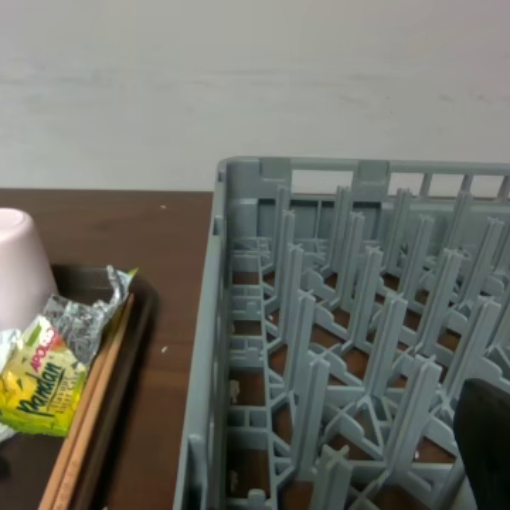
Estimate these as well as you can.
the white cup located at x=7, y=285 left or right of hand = left
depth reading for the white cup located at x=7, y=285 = 13.2 in
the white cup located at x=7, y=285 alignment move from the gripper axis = 6.3 in left, 3.5 in down
